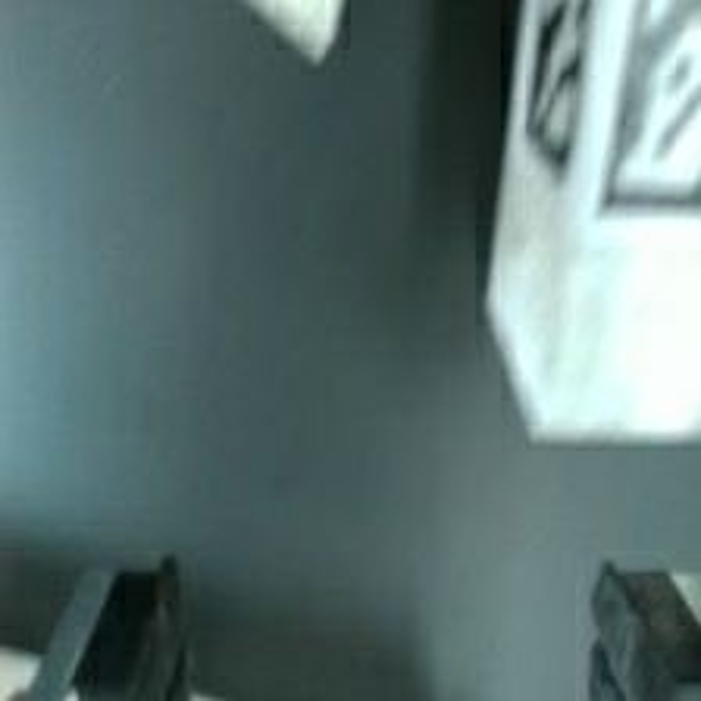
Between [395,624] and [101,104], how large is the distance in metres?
0.099

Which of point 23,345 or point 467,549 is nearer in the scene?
point 23,345

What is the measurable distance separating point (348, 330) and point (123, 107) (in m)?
0.052

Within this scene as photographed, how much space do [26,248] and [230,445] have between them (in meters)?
0.048

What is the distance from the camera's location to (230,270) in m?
0.107

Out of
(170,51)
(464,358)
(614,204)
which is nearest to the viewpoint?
(614,204)

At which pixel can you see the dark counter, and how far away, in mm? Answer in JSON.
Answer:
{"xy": [283, 377], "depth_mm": 114}

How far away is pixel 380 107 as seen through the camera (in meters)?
0.100

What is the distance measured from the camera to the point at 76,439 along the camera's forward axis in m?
0.115

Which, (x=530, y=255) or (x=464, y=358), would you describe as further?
(x=464, y=358)

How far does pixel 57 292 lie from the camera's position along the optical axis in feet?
0.349

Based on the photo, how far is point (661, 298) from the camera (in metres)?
0.079

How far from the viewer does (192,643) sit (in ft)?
0.428

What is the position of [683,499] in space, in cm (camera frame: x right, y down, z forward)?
(8.6, 2.3, 12.9)

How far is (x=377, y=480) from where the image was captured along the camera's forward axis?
4.82 inches

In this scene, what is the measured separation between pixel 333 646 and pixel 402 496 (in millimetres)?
32

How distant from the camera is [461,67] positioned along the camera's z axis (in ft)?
0.323

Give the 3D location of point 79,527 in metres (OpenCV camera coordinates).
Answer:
(-0.067, 0.025, 0.121)
